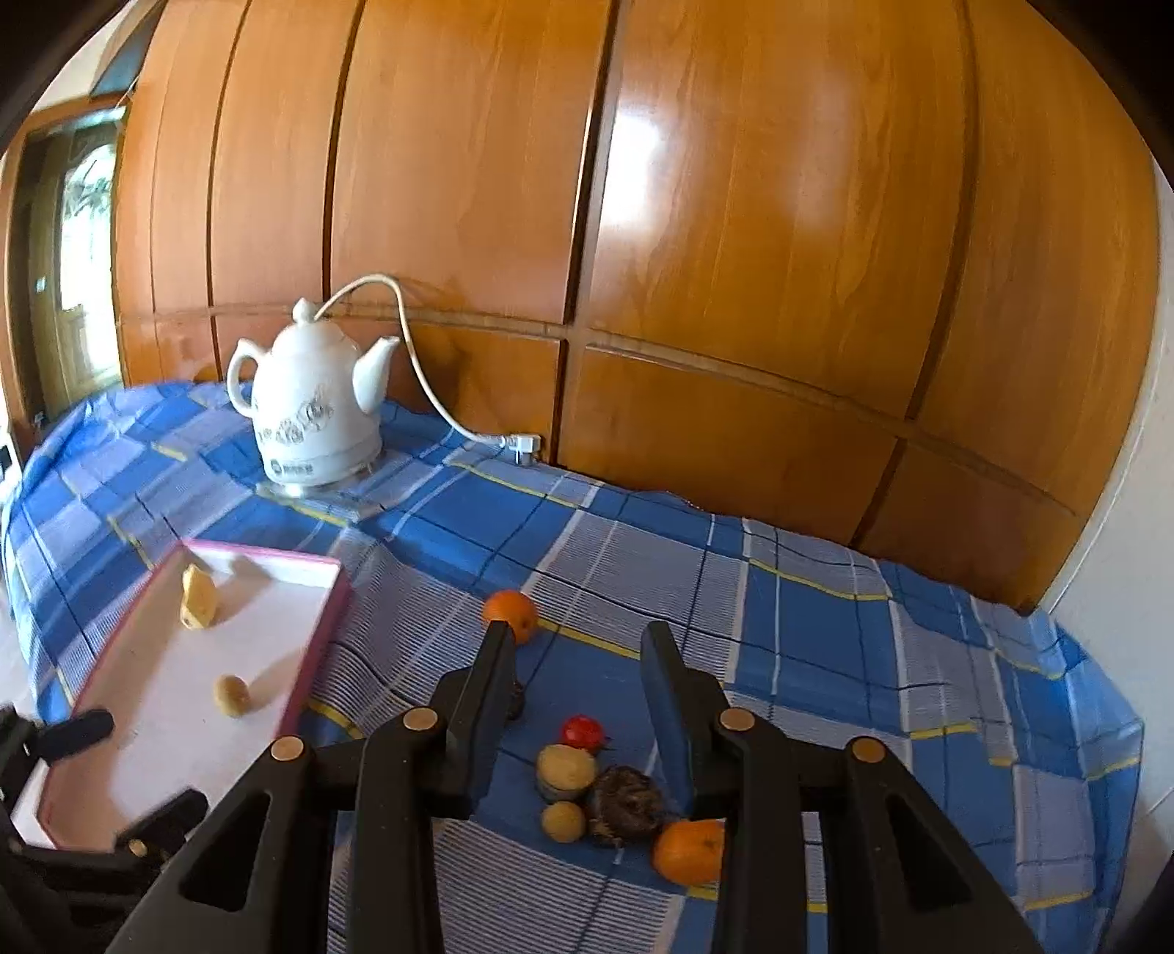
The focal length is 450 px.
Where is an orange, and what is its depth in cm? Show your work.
Location: (515, 607)
Endpoints: (487, 599), (535, 628)
Size in the image = √((535 − 487)² + (628 − 599)²) = 56 px
Real size ≈ 3.9 cm
Distance = focal length × real size ÷ size in the image = 450 × 3.9 ÷ 56 = 31.3 cm
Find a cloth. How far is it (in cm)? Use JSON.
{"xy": [837, 643], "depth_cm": 34.4}
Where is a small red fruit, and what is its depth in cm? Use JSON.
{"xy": [580, 730], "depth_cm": 24.7}
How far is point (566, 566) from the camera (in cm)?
39.0
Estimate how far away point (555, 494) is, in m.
0.48
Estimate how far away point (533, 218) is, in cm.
40.2
